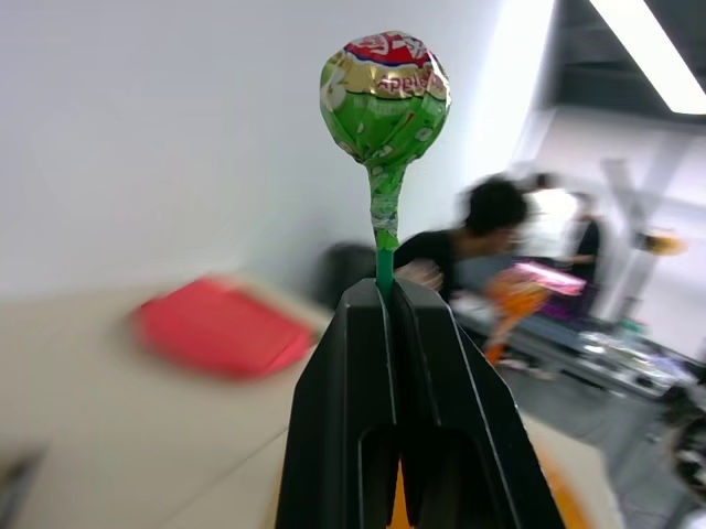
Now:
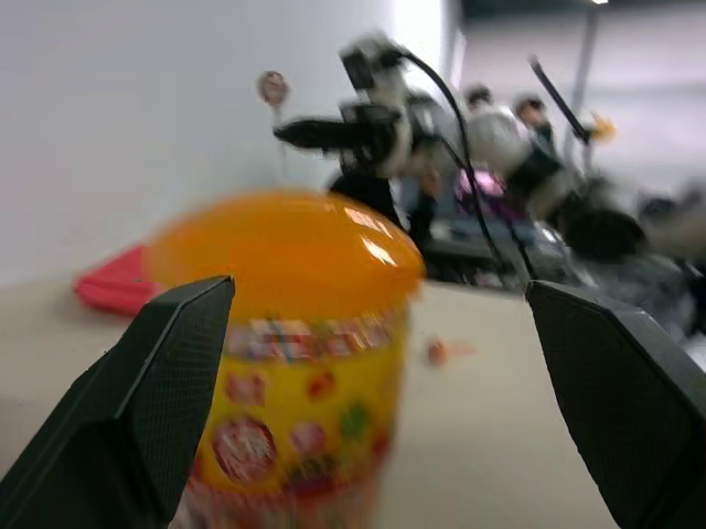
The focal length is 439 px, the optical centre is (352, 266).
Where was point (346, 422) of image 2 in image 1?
out of view
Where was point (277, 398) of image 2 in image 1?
out of view
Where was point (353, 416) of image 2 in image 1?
out of view
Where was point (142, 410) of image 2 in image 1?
on the gripper
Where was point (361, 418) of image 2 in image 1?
out of view
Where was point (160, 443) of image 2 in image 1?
on the gripper
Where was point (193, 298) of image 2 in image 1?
on the gripper
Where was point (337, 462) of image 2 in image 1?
out of view
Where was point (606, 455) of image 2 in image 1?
on the gripper
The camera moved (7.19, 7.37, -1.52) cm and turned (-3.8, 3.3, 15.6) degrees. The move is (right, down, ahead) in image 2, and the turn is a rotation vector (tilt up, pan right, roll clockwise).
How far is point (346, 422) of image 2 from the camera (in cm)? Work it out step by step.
In image 1: out of view, so can't triangulate
Depth by eye ≈ 18.3 cm
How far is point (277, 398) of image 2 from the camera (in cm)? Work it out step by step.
In image 1: out of view, so can't triangulate
Depth by eye ≈ 17.6 cm
